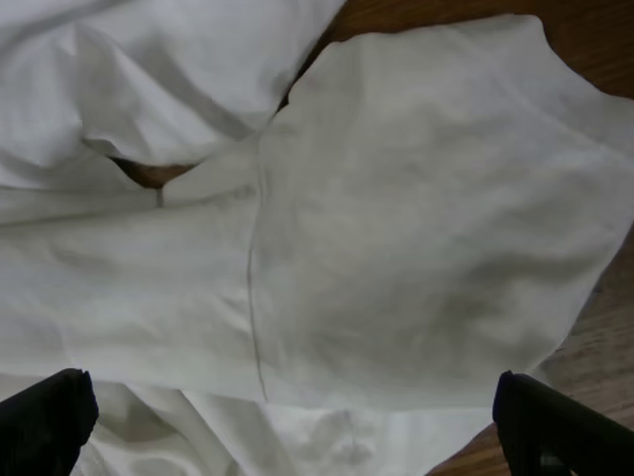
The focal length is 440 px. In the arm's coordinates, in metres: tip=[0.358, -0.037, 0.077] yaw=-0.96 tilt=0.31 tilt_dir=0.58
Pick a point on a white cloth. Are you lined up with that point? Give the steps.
White cloth: pixel (296, 314)
Going straight down, the gripper lands at: (293, 290)
Gap right in the image ≈ 0.001 m
Gap up in the image ≈ -0.011 m
Image right, in the arm's axes = (cos(yaw), sin(yaw)) = (cos(-0.96), sin(-0.96)) = (0.574, -0.819)
Image up, in the arm's axes = (-sin(yaw), cos(yaw)) = (0.819, 0.574)
Move = gap right × image right + gap up × image up = 0.001 × (0.574, -0.819) + (-0.011) × (0.819, 0.574) = (-0.008, -0.007) m
New position = tip + move = (0.358, -0.037) + (-0.008, -0.007) = (0.350, -0.044) m
Distance to move = √((-0.008)² + (-0.007)²) = 0.011 m
Lined up (within 0.02 m)? 0.011 < 0.02, so yes
